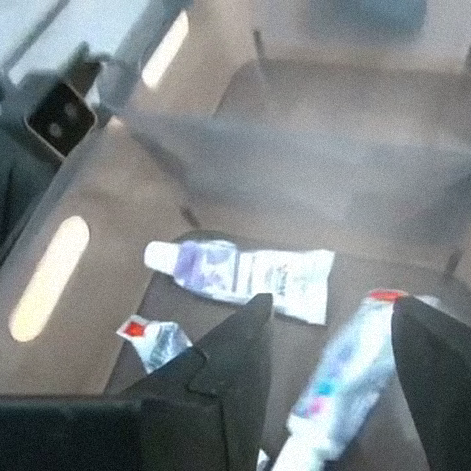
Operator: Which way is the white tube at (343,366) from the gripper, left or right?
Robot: right
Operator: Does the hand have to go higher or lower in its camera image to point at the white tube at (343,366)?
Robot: down
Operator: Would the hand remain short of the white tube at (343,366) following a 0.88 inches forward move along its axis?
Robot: yes
